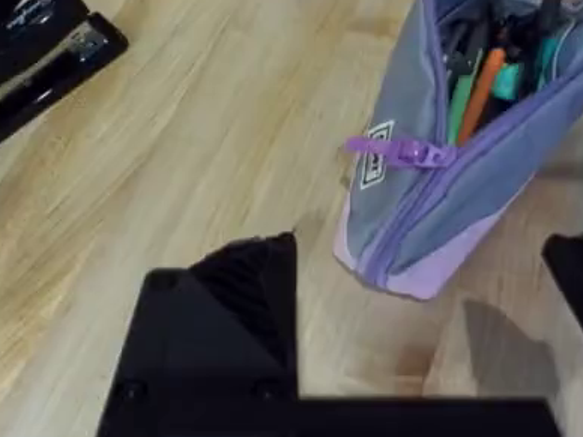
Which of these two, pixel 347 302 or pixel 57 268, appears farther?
pixel 57 268

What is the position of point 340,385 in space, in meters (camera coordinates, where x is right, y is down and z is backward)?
(0.028, 0.097, -0.320)

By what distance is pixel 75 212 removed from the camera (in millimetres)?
379

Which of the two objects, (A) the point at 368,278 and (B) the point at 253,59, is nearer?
(A) the point at 368,278

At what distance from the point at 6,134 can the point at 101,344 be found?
0.589 ft

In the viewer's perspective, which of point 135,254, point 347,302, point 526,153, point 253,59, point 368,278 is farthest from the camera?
point 253,59

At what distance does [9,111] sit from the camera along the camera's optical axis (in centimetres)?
40.3

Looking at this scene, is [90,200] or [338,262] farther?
[90,200]

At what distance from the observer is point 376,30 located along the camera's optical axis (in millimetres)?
415

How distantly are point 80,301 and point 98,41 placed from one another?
199 millimetres

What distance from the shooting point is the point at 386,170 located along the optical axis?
11.62 inches

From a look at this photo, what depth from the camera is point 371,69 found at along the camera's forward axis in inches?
15.82

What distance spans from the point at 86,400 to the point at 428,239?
0.728 feet

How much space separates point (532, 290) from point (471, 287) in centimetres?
3.6

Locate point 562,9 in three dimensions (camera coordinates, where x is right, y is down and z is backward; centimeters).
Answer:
(17.3, -13.3, -34.5)

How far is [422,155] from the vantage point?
27.0cm

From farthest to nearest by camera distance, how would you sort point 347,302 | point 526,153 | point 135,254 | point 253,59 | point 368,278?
1. point 253,59
2. point 135,254
3. point 347,302
4. point 368,278
5. point 526,153

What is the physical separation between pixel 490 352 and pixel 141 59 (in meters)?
0.33

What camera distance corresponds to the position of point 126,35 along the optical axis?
43.6 cm

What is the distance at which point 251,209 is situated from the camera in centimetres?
36.8

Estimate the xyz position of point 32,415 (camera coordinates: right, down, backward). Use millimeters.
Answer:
(-154, 117, -330)

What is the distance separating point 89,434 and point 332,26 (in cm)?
32.8

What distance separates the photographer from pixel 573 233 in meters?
0.34
